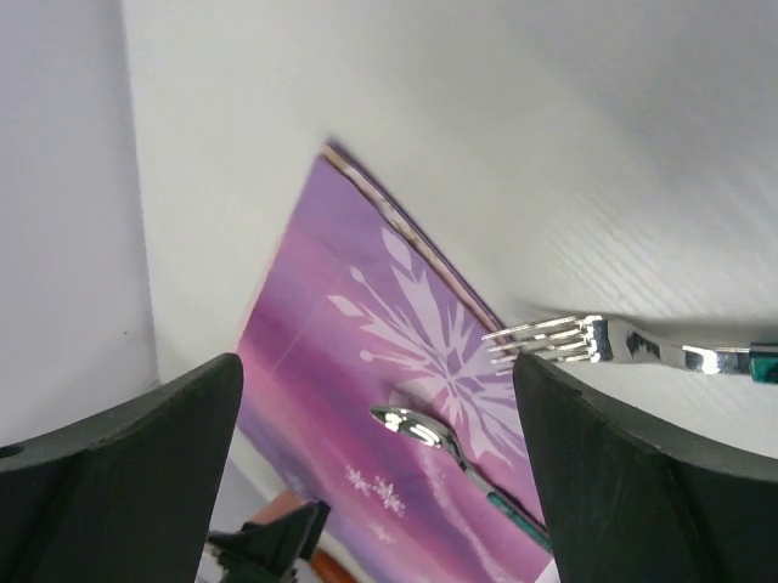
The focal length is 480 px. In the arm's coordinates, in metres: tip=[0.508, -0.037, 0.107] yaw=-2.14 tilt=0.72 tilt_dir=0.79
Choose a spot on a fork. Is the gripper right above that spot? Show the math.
Fork: pixel (571, 339)
Going straight down, the gripper lands at: (509, 242)
Offset right in the image ≈ 0.037 m
Offset up in the image ≈ -0.035 m
Image right, in the arm's axes = (cos(yaw), sin(yaw)) = (cos(-2.14), sin(-2.14)) = (-0.539, -0.842)
Image up, in the arm's axes = (-sin(yaw), cos(yaw)) = (0.842, -0.539)
Move = offset right · image right + offset up · image up = 0.037 · (-0.539, -0.842) + (-0.035) · (0.842, -0.539) = (-0.049, -0.012) m
New position = tip + move = (0.508, -0.037) + (-0.049, -0.012) = (0.459, -0.049) m
Distance to move = √((-0.049)² + (-0.012)²) = 0.050 m
Lined up (within 0.02 m)? 0.050 ≥ 0.02, so no
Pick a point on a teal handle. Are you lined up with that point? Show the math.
Teal handle: pixel (499, 501)
Going straight down, the gripper lands at: (509, 242)
Offset right in the image ≈ 0.032 m, ignoring height (the point only appears left of the landing spot because of the viewpoint)
Offset up in the image ≈ -0.195 m
Image right, in the arm's axes = (cos(yaw), sin(yaw)) = (cos(-2.14), sin(-2.14)) = (-0.539, -0.842)
Image up, in the arm's axes = (-sin(yaw), cos(yaw)) = (0.842, -0.539)
Move = offset right · image right + offset up · image up = 0.032 · (-0.539, -0.842) + (-0.195) · (0.842, -0.539) = (-0.181, 0.078) m
New position = tip + move = (0.508, -0.037) + (-0.181, 0.078) = (0.327, 0.041) m
Distance to move = √((-0.181)² + 0.078²) = 0.197 m
Lined up (within 0.02 m)? 0.197 ≥ 0.02, so no
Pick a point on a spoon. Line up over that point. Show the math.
Spoon: pixel (406, 422)
Going straight down, the gripper lands at: (509, 242)
Offset right in the image ≈ -0.043 m
Offset up in the image ≈ -0.171 m
Image right, in the arm's axes = (cos(yaw), sin(yaw)) = (cos(-2.14), sin(-2.14)) = (-0.539, -0.842)
Image up, in the arm's axes = (-sin(yaw), cos(yaw)) = (0.842, -0.539)
Move = offset right · image right + offset up · image up = -0.043 · (-0.539, -0.842) + (-0.171) · (0.842, -0.539) = (-0.121, 0.128) m
New position = tip + move = (0.508, -0.037) + (-0.121, 0.128) = (0.387, 0.091) m
Distance to move = √((-0.121)² + 0.128²) = 0.176 m
Lined up before the move (within 0.02 m)? 0.176 ≥ 0.02, so no
